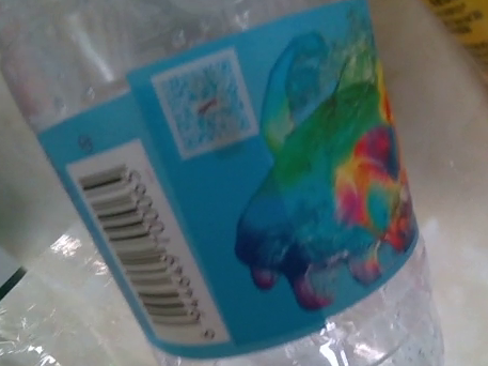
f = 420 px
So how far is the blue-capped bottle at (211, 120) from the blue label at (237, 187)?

10 millimeters

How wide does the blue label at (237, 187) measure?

57 millimeters

